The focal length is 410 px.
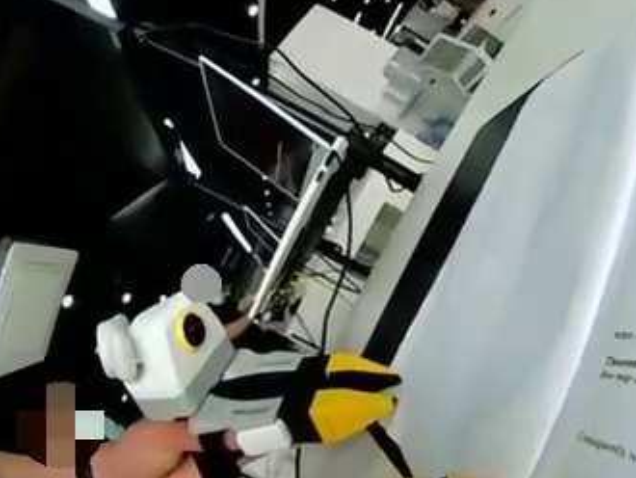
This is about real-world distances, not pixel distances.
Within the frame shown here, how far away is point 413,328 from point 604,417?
19.2 centimetres

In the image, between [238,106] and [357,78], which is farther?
[357,78]

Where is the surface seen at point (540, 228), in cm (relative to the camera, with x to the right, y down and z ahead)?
(9.8, -0.7, 16.3)

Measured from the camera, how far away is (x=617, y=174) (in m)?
0.119

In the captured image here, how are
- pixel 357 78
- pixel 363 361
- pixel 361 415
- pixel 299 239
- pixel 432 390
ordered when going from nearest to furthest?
pixel 432 390 → pixel 361 415 → pixel 363 361 → pixel 299 239 → pixel 357 78

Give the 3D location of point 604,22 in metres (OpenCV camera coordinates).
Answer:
(0.210, -0.191, 0.237)

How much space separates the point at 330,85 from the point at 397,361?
175.12 inches

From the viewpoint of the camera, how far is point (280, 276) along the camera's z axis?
1.746 ft

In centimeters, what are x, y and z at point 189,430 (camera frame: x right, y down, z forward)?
(-9.0, 11.8, 23.7)

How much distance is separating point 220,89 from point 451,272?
48.1 centimetres

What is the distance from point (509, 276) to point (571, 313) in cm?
6.0

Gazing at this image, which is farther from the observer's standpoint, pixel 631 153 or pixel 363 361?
pixel 363 361

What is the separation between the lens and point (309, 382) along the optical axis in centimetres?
26.0

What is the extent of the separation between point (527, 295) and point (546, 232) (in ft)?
0.107

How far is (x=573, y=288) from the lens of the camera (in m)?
0.115

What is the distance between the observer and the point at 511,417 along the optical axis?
110 millimetres

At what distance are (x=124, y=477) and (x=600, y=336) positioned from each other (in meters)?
0.323

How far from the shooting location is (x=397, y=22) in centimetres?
479.7

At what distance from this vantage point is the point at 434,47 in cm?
301.2

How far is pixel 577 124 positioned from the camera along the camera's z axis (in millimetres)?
181

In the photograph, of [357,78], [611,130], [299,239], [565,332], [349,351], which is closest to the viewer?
[565,332]

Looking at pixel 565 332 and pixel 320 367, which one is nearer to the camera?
pixel 565 332

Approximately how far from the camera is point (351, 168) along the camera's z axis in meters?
0.628
